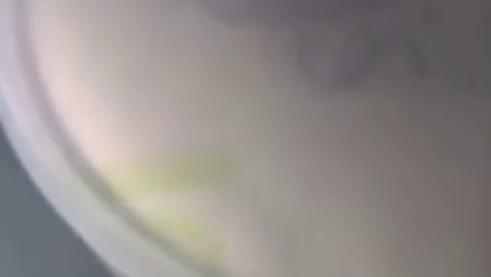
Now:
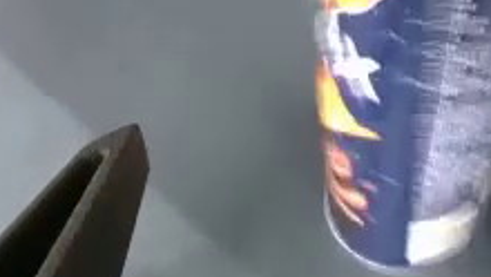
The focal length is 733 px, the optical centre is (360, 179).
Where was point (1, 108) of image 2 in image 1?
out of view
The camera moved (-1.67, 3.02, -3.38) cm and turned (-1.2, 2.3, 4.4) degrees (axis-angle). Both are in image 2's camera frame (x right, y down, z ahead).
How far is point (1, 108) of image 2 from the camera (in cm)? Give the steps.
Same point in image 1: out of view, so can't triangulate
Depth ≈ 34.2 cm
